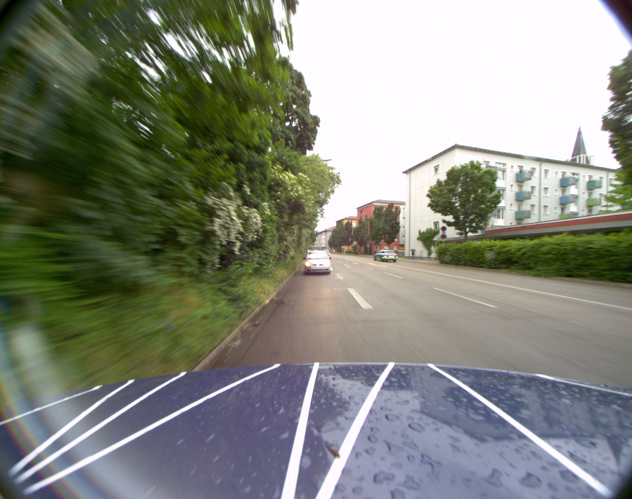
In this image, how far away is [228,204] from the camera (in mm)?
5452

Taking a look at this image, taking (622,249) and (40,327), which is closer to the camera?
(40,327)

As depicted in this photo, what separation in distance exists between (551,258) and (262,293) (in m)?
16.6

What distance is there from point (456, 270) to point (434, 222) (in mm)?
18561

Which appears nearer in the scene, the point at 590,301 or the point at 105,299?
the point at 105,299

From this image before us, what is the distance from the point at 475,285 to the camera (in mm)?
9595

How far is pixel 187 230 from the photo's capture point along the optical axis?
13.5ft

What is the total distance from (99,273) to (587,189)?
58.8 m

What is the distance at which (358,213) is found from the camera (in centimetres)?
7271

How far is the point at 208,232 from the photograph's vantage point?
512 cm

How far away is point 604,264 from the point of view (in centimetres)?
1073

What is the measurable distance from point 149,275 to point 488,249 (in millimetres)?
21667

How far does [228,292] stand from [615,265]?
16.8m

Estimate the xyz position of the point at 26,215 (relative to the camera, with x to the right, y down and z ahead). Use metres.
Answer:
(-2.85, -0.36, 2.17)

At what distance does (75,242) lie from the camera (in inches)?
86.2

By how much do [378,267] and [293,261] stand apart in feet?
25.8

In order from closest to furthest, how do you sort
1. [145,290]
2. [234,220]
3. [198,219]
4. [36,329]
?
1. [36,329]
2. [145,290]
3. [198,219]
4. [234,220]

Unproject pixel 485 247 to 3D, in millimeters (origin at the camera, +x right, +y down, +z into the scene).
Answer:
(13757, -340, 18147)

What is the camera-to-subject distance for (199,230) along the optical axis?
429cm

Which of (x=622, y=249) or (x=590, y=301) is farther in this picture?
(x=622, y=249)

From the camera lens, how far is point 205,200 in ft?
16.5

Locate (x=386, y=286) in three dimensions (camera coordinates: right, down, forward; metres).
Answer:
(3.05, 1.52, 9.74)

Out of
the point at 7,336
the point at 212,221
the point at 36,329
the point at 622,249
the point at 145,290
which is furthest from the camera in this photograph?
the point at 622,249
